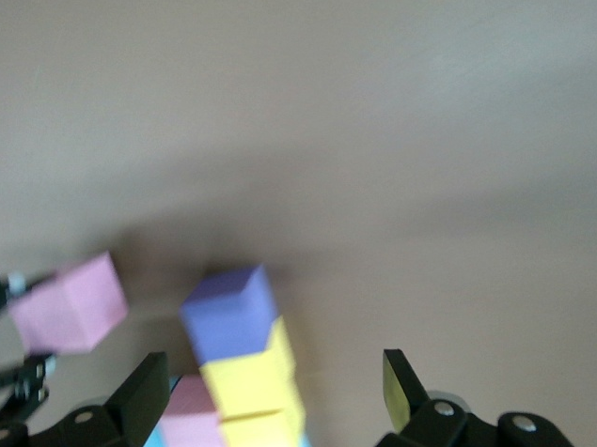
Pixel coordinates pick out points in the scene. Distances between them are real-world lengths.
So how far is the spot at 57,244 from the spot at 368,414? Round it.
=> 37cm
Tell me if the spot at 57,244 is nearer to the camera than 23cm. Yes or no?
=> no
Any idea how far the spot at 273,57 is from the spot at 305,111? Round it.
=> 5cm
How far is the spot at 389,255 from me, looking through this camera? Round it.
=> 34cm
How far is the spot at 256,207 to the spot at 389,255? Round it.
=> 13cm
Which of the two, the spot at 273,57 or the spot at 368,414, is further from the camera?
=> the spot at 368,414
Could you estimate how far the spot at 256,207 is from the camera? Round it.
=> 34cm
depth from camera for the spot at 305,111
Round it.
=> 32cm
